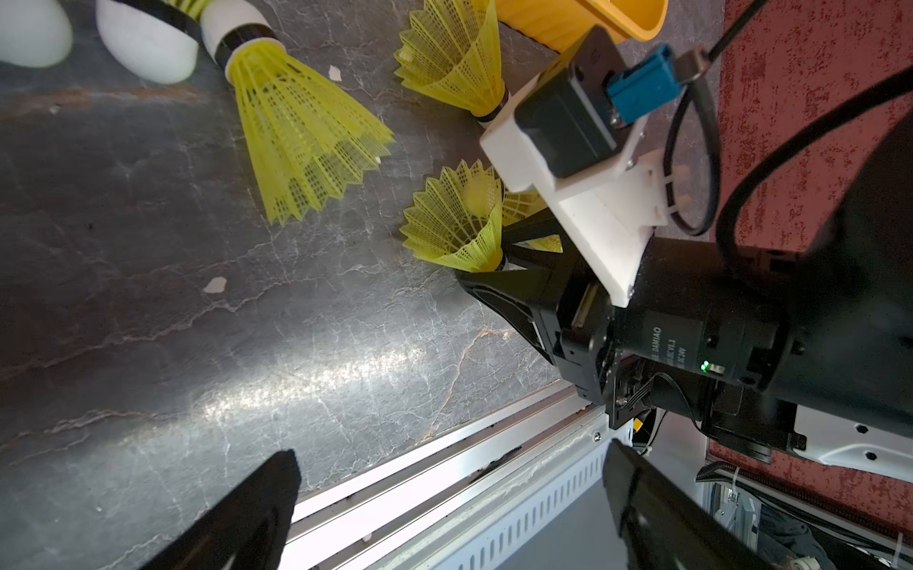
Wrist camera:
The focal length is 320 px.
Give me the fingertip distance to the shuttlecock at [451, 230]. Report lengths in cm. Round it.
That's about 14cm.
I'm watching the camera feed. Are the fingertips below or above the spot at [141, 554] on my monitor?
The fingertips appear above the spot at [141, 554] in the image.
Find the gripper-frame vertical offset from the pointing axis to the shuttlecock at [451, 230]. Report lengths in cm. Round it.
It's 2cm up in the gripper's frame.
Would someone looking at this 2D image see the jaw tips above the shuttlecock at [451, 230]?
No.
